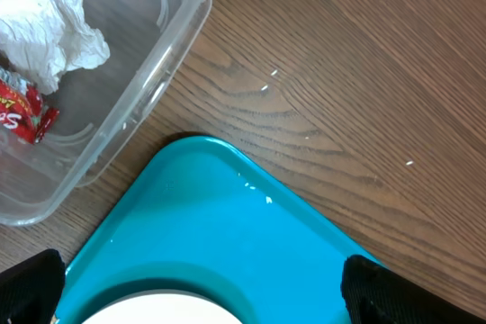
The end effector points straight at the red snack wrapper seen at (4, 94) after shifting 13.3 centimetres to the left and 2.8 centimetres up.
To line the gripper up with the teal tray seen at (208, 232), it needs to move 0.4 centimetres to the right.
Measured along the approach axis, the fingertips are short of the teal tray seen at (208, 232) by 13.5 centimetres.
Only counting the approach direction, the red snack wrapper seen at (4, 94) is forward of the fingertip plane by 12.2 centimetres.
